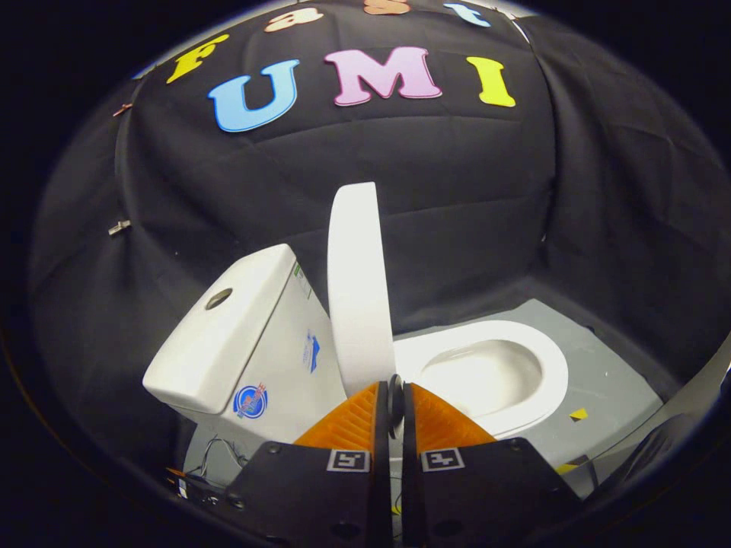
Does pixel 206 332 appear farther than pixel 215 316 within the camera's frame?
No

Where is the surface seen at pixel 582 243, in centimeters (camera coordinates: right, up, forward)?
(94.4, 16.5, 75.0)

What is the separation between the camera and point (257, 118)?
0.57 meters

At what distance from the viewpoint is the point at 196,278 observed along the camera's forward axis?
85.7 centimetres

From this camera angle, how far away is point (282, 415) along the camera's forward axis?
24.2 centimetres

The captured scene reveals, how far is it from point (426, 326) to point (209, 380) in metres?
1.13

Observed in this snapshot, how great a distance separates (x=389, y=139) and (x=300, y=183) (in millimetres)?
327

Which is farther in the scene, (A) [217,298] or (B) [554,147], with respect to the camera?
(B) [554,147]

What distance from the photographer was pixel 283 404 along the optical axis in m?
0.25

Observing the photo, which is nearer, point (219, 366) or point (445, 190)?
point (219, 366)

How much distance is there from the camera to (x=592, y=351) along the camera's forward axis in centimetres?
66.3

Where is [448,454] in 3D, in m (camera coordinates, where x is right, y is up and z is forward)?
(0.026, -0.074, 0.059)

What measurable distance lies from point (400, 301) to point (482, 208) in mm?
574

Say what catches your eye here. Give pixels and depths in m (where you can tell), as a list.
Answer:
- round flush button (218, 298)
- uncovered seat (502, 373)
- grey floor (609, 380)
- toilet lid (358, 281)
- tank (244, 335): 0.244 m

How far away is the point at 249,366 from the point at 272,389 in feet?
0.16

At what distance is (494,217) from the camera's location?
0.87 metres

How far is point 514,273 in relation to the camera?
42.67 inches

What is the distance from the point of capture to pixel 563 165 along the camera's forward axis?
0.68m
